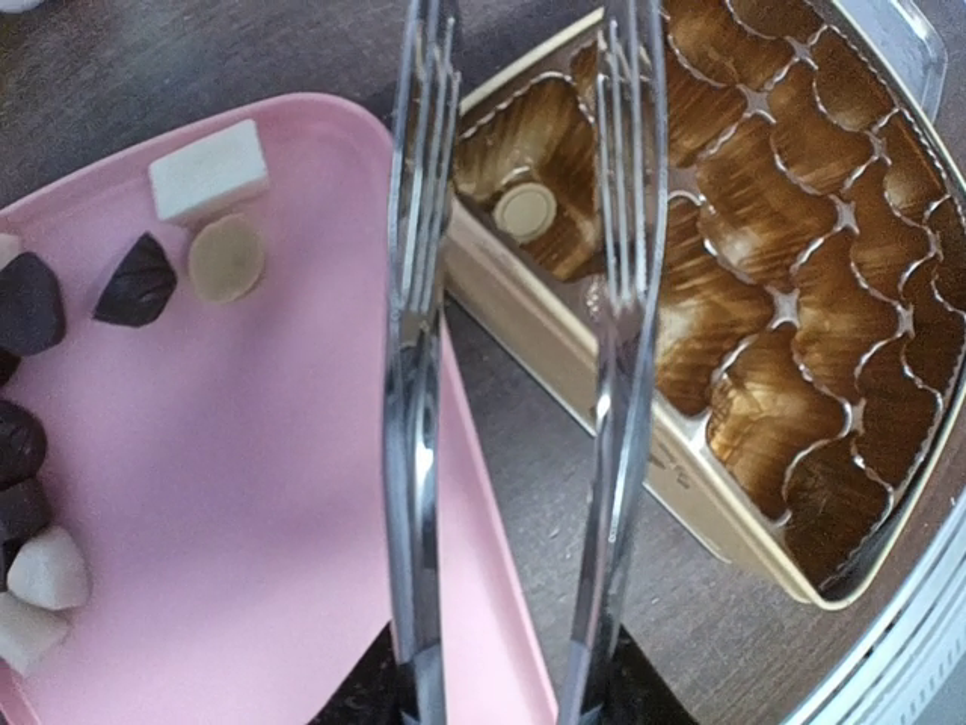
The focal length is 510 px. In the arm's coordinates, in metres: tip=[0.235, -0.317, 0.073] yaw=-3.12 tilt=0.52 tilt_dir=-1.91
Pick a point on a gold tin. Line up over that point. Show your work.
Gold tin: pixel (812, 287)
Spot straight below the gripper: (462, 555)
Error right in the picture ≈ 0.117 m
Error up in the picture ≈ 0.088 m
Picture right, in the arm's axes = (cos(yaw), sin(yaw)) = (cos(-3.12), sin(-3.12)) = (-1.000, -0.022)
Picture up, in the arm's axes = (-sin(yaw), cos(yaw)) = (0.022, -1.000)
Move = error right * picture right + error up * picture up = 0.117 * (-1.000, -0.022) + 0.088 * (0.022, -1.000) = (-0.115, -0.091) m
Target = tip + move = (0.235, -0.317) + (-0.115, -0.091) = (0.120, -0.408) m
Distance to move = sqrt((-0.115)^2 + (-0.091)^2) = 0.147 m
Lined up before moving (within 0.02 m)? 0.147 >= 0.02, so no
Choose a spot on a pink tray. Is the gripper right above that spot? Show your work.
Pink tray: pixel (209, 475)
Spot straight below the gripper: (462, 555)
Error right in the picture ≈ -0.080 m
Error up in the picture ≈ 0.025 m
Picture right, in the arm's axes = (cos(yaw), sin(yaw)) = (cos(-3.12), sin(-3.12)) = (-1.000, -0.022)
Picture up, in the arm's axes = (-sin(yaw), cos(yaw)) = (0.022, -1.000)
Move = error right * picture right + error up * picture up = -0.080 * (-1.000, -0.022) + 0.025 * (0.022, -1.000) = (0.081, -0.023) m
Target = tip + move = (0.235, -0.317) + (0.081, -0.023) = (0.316, -0.340) m
Distance to move = sqrt(0.081^2 + (-0.023)^2) = 0.084 m
Lined up (within 0.02 m)? 0.084 >= 0.02, so no
